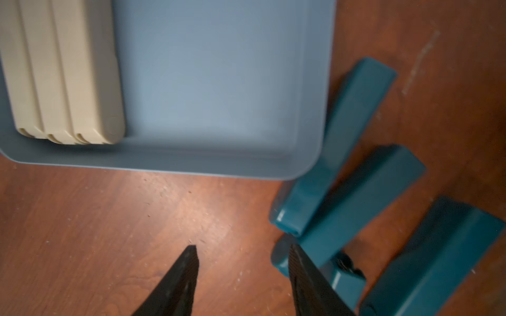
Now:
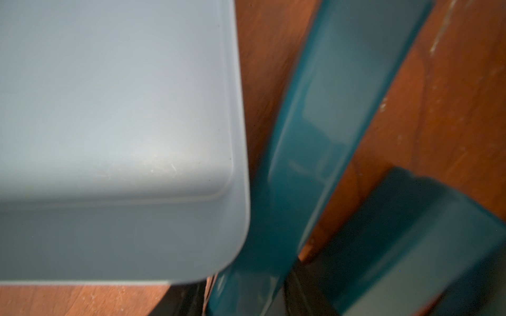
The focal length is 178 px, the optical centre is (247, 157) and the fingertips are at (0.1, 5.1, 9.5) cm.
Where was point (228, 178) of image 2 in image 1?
[290, 147]
